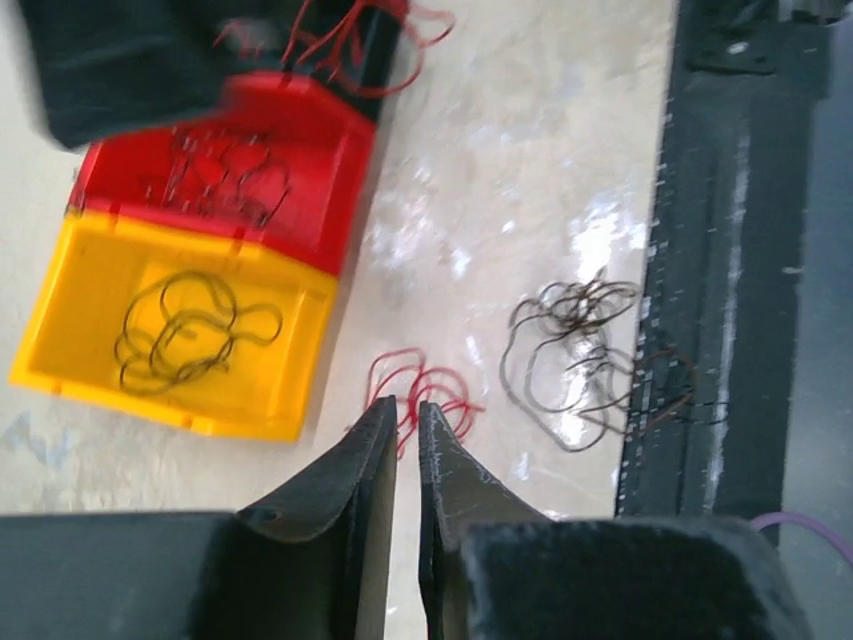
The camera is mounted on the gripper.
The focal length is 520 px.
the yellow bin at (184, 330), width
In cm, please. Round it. Approximately 12 cm.
